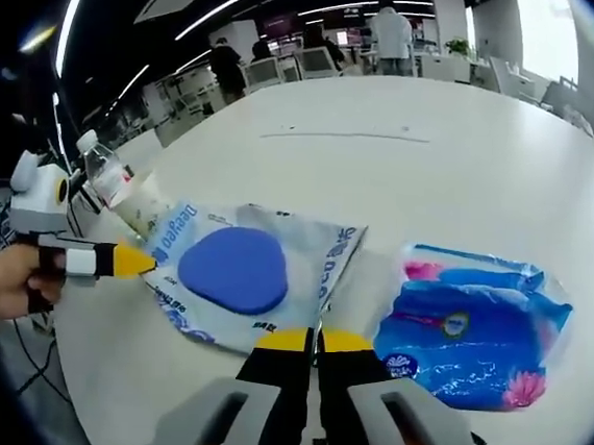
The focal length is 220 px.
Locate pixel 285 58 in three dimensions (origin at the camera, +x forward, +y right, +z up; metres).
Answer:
(2.688, -0.229, 2.499)

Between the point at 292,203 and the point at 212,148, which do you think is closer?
the point at 292,203

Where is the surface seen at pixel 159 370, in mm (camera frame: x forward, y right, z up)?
(123, -115, -117)

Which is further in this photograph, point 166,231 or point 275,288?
point 166,231

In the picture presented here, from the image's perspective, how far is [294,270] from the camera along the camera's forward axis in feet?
0.518

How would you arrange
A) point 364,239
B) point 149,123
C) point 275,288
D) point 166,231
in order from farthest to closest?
1. point 149,123
2. point 166,231
3. point 364,239
4. point 275,288

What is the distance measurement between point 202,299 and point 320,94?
598 mm

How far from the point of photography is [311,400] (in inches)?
3.79

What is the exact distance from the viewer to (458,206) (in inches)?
6.50

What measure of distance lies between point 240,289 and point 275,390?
0.103 m

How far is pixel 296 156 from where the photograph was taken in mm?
296

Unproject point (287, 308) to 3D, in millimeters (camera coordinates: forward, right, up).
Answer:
(138, -7, -57)

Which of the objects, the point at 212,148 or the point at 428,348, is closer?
the point at 428,348

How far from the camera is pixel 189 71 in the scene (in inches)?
145.41

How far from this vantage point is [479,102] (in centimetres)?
35.9

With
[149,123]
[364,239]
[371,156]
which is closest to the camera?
[364,239]

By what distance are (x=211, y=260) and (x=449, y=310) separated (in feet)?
0.599

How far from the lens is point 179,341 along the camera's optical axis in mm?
143

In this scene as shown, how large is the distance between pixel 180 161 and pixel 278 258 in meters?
0.420

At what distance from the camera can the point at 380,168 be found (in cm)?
23.1

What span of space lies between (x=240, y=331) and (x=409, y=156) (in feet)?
0.837

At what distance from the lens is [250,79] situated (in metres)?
2.256

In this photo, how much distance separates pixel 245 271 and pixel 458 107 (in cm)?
51.2
